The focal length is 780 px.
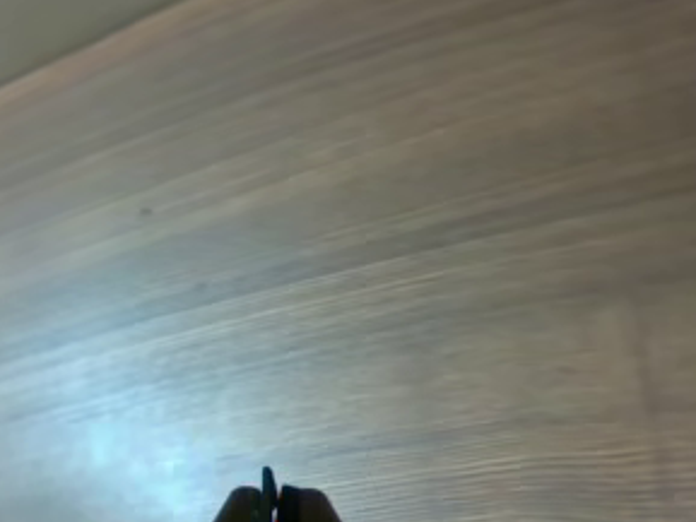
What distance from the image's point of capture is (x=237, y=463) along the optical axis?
0.439 meters

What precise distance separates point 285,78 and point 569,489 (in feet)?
0.958

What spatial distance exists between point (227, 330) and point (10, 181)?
23.8 cm

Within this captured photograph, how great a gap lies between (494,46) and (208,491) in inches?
11.77

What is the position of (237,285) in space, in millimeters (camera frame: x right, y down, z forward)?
(-68, 14, 470)

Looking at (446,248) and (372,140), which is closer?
(446,248)

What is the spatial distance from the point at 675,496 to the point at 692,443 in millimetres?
24

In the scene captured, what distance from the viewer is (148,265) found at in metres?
0.501

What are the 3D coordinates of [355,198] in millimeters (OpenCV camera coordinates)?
(3, -36, 454)

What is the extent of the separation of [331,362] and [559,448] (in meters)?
0.126

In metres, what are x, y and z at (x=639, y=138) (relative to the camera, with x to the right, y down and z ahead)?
(0.144, -0.061, 0.400)

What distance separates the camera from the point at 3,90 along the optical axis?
606 mm

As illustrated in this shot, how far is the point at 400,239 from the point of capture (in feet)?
1.431

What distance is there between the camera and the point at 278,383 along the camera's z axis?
1.450ft

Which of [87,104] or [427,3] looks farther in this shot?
[87,104]

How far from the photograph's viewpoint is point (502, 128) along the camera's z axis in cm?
42.9

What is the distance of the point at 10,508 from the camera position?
0.493 meters

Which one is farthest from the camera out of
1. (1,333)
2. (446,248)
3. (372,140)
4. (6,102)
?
(6,102)

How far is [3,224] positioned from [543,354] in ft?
1.311

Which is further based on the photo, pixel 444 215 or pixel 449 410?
pixel 444 215

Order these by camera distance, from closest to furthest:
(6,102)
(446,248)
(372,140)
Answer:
(446,248)
(372,140)
(6,102)

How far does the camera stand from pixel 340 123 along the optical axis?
47.1cm

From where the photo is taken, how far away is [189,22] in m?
0.543
